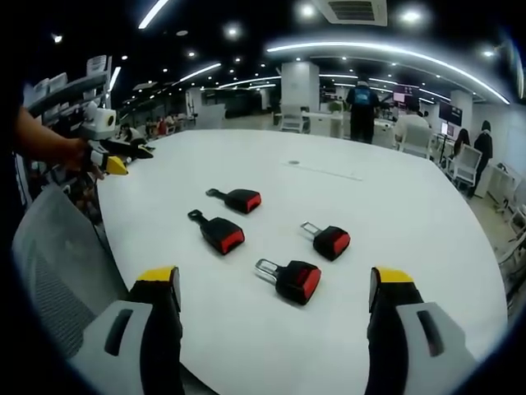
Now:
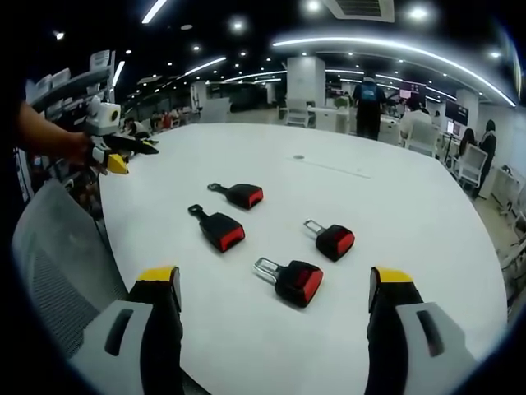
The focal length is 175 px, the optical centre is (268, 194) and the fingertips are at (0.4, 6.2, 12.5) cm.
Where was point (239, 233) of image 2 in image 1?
[239, 236]
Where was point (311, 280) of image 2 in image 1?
[310, 278]
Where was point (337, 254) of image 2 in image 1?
[334, 254]
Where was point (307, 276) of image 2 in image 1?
[306, 275]
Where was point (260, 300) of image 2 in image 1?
[260, 300]
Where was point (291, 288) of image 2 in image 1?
[291, 287]
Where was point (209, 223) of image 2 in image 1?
[210, 227]
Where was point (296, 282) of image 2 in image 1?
[295, 281]
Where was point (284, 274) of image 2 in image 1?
[284, 274]
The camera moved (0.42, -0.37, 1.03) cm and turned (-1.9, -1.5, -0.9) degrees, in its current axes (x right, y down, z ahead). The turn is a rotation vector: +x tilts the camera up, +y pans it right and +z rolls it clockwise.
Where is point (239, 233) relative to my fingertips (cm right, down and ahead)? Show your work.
Match in image 1: (239, 236)
Lens distortion: small
Corrected for the turn = (239, 236) rotated by (1.9, 1.5, 0.9) degrees = (243, 229)
Disparity in x = 243 - 239 = 4 px, too small to triangulate
Depth by eye ≈ 26.7 cm
Right of the camera ≈ -4.6 cm
Down from the camera ≈ 6.0 cm
Offset = (right, down, depth) - fingertips = (-4.6, 6.0, 26.7) - (0.4, 6.2, 12.5) = (-5.0, -0.2, 14.2) cm
Between the fingers? no
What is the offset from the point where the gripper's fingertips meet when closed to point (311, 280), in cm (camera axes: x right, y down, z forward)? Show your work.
Match in image 1: (310, 278)
Lens distortion: too large to triangulate
Depth by eye ≈ 18.3 cm
Right of the camera ≈ 5.1 cm
Down from the camera ≈ 10.0 cm
Offset = (right, down, depth) - fingertips = (5.1, 10.0, 18.3) - (0.4, 6.2, 12.5) = (4.7, 3.8, 5.8) cm
Between the fingers? no
